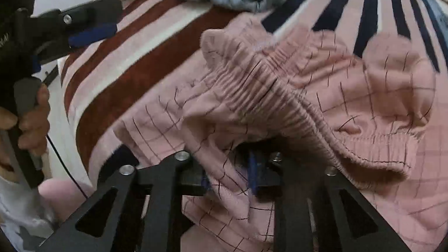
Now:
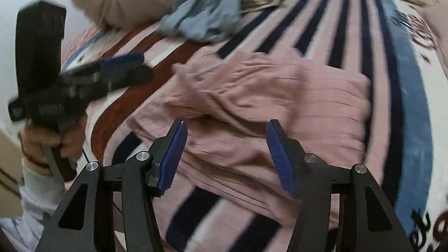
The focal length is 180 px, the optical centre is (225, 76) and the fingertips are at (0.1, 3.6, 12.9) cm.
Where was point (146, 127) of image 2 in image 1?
[143, 148]
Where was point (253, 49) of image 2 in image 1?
[312, 26]
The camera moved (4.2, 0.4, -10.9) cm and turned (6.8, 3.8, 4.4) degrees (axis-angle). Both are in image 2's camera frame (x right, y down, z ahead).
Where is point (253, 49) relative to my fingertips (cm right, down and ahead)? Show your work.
Match in image 1: (312, 26)
Lens distortion: too large to triangulate
Depth ≈ 34.7 cm
Right of the camera ≈ 5.5 cm
Down from the camera ≈ -5.4 cm
From the fingertips = (right, down, depth) - fingertips = (5.5, -5.4, 34.7) - (0.1, 3.6, 12.9) = (5.4, -9.0, 21.8) cm
Would closing now pinch that exact spot? no
